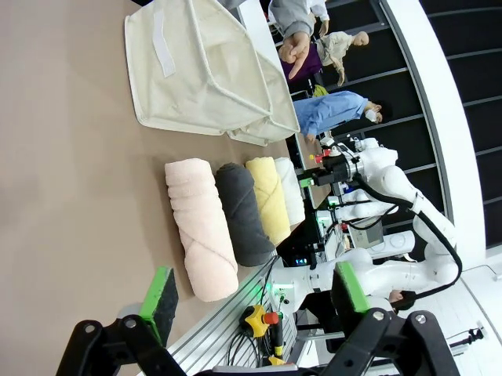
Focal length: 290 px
Could a parallel gripper set to 2.9 cm close around the pink towel near (199, 215)? Answer yes or no. -> No
which is deeper the pink towel near (199, 215) or the dark grey towel near (253, 248) -> The dark grey towel is further away.
how long is the pink towel near (199, 215)
No need to be exact. -> I make the pink towel near (199, 215) about 21 cm.
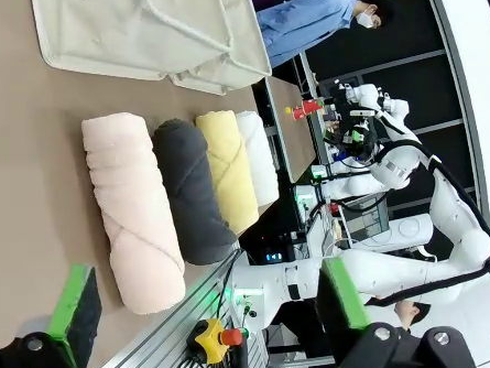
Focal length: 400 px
which is deeper the dark grey towel near (205, 236) or the pink towel near (127, 179) -> The dark grey towel is further away.
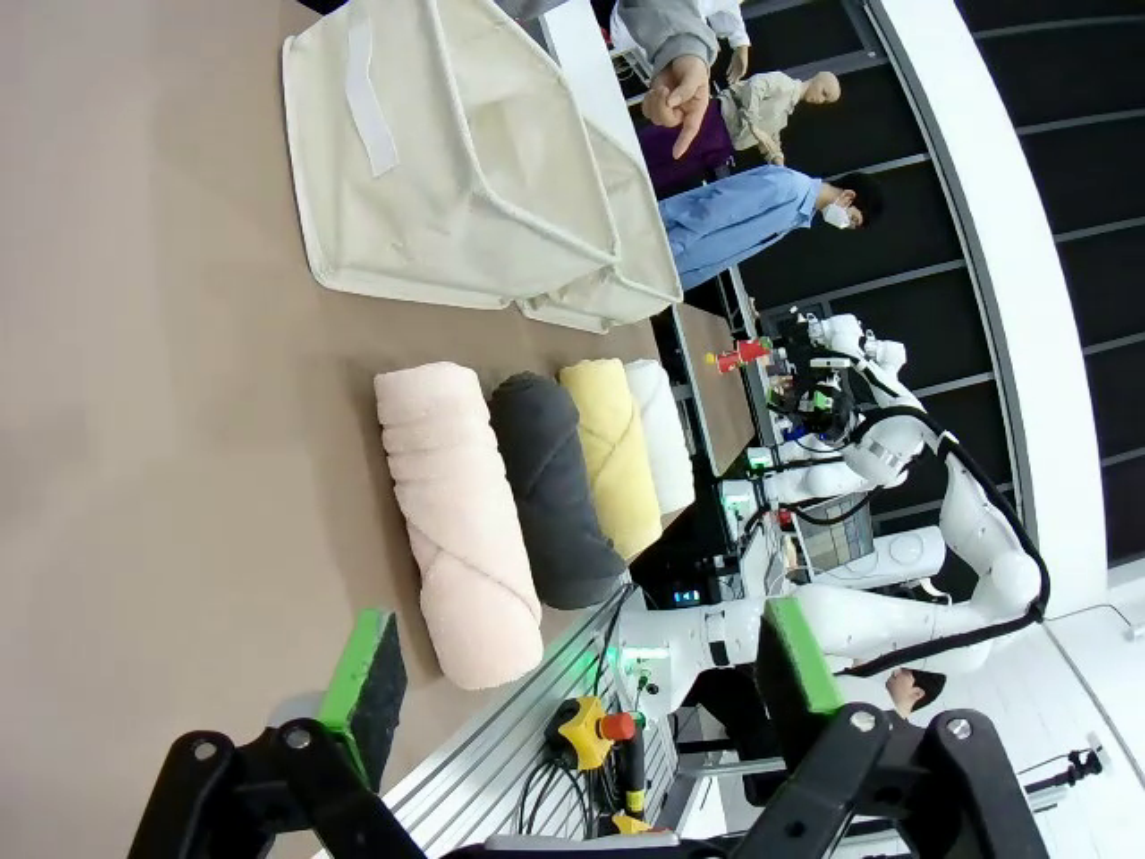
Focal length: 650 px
which is deeper the pink towel near (455, 496) or the dark grey towel near (575, 562) -> The dark grey towel is further away.
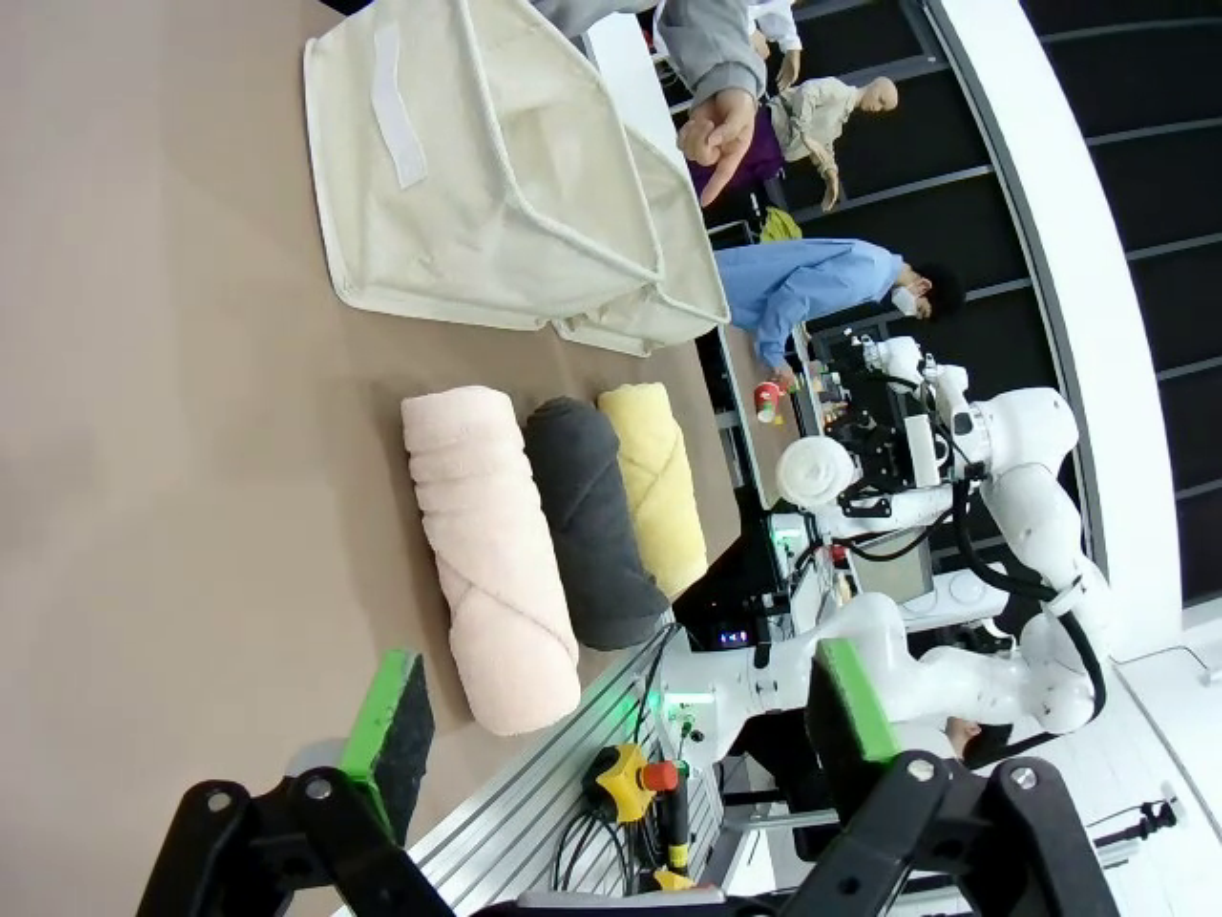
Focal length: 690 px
which is deeper the dark grey towel near (617, 602) or the pink towel near (485, 526) -> The dark grey towel is further away.
